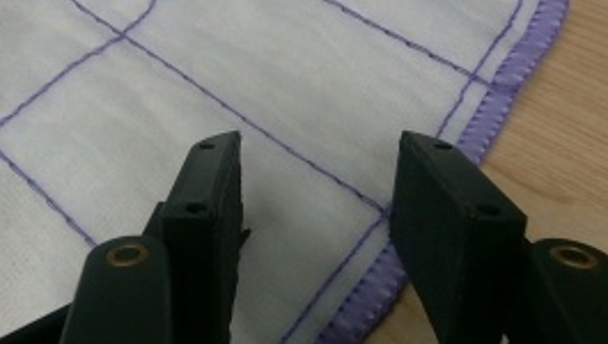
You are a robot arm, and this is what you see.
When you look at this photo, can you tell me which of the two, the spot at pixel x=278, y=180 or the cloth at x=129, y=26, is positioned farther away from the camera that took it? I'd go with the cloth at x=129, y=26.
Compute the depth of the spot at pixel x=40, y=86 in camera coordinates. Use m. Depth: 0.130 m.
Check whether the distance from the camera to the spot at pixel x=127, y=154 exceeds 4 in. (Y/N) Y
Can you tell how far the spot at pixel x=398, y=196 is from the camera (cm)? 9.7 cm, roughly.
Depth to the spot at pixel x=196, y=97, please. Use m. It's about 0.129 m away.
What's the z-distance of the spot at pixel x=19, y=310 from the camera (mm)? About 103 mm.
